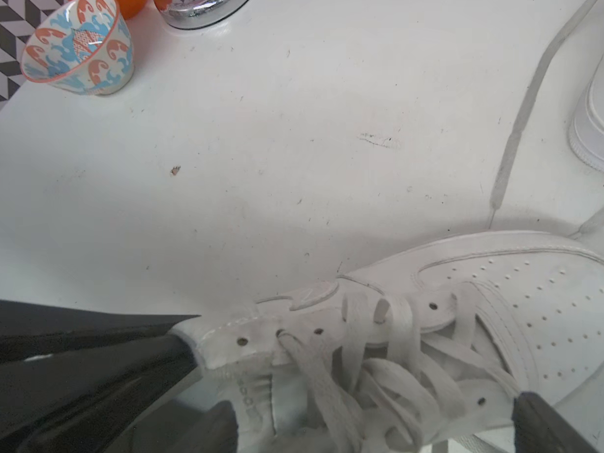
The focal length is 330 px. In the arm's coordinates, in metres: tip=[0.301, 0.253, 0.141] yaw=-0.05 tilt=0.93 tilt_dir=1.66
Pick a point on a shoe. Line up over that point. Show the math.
Shoe: pixel (498, 328)
Where the gripper would land: (395, 405)
Gap right in the image ≈ 0.053 m
Gap up in the image ≈ 0.032 m
Image right, in the arm's axes = (cos(yaw), sin(yaw)) = (cos(-0.05), sin(-0.05)) = (0.999, -0.050)
Image up, in the arm's axes = (-sin(yaw), cos(yaw)) = (0.050, 0.999)
Move = gap right × image right + gap up × image up = 0.053 × (0.999, -0.050) + 0.032 × (0.050, 0.999) = (0.055, 0.029) m
Goal = tip + move = (0.301, 0.253) + (0.055, 0.029) = (0.356, 0.282) m
Distance to move = √(0.055² + 0.029²) = 0.062 m
Already lined up (within 0.02 m)? 0.062 ≥ 0.02, so no
